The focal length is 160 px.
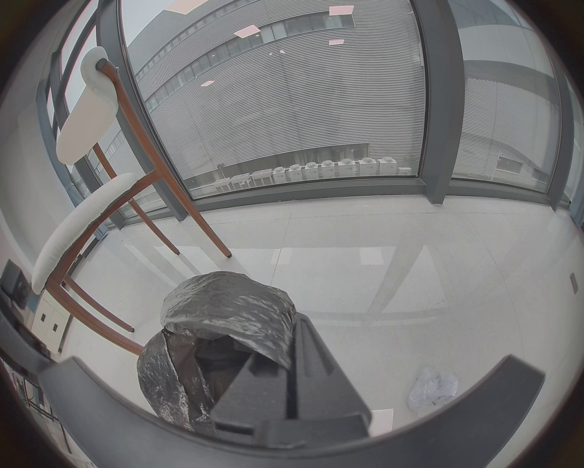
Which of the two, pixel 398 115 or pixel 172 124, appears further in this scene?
pixel 172 124

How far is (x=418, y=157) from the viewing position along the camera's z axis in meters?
0.57

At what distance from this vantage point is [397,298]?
35.0 cm

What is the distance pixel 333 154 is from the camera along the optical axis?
0.68m

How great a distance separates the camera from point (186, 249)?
2.317ft

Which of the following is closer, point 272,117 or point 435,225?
point 435,225

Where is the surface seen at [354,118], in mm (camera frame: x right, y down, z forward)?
(266, -484, 540)

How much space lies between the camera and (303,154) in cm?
70.4

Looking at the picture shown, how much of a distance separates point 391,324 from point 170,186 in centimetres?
68.5

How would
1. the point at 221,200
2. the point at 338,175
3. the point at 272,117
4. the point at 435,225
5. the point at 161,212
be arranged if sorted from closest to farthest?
1. the point at 435,225
2. the point at 272,117
3. the point at 338,175
4. the point at 221,200
5. the point at 161,212

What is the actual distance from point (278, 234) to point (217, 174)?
57.7cm

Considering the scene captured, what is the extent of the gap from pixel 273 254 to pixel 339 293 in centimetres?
26.9

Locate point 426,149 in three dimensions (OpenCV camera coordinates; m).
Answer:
(0.606, -0.380, 0.516)

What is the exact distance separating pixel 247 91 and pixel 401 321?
3.187 feet

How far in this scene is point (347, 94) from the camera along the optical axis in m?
0.48

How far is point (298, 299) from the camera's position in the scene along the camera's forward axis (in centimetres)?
42.3

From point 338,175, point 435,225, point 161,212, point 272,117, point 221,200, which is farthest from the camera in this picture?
point 161,212

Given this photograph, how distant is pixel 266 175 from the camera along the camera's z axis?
820 millimetres

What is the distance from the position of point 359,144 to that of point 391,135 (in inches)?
5.99

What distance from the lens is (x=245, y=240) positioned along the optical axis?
652 mm

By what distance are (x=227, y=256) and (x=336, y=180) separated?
0.62m

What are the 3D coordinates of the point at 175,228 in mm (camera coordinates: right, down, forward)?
(-778, -43, 911)
